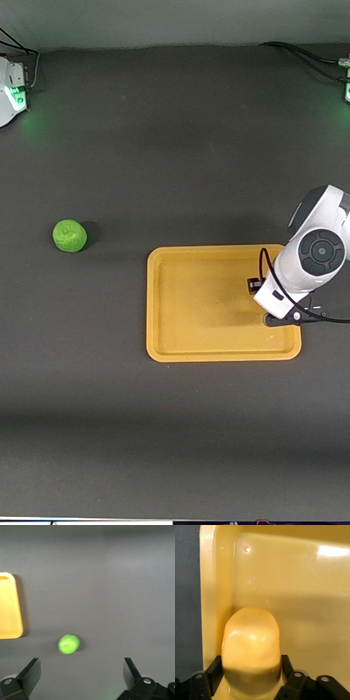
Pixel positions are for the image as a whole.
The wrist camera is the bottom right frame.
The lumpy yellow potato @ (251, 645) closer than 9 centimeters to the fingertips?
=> Yes.
